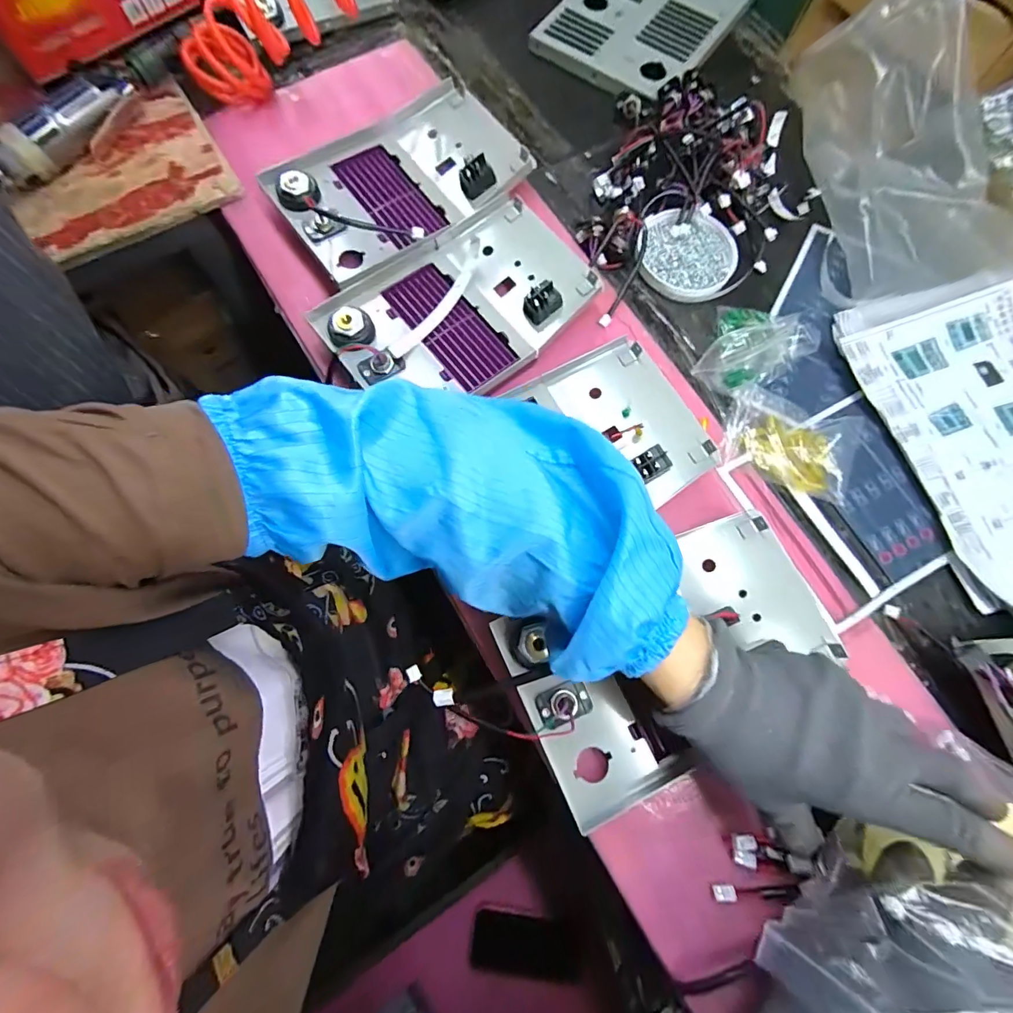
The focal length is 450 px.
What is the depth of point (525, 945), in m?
0.601
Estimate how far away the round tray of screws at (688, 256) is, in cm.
44.4
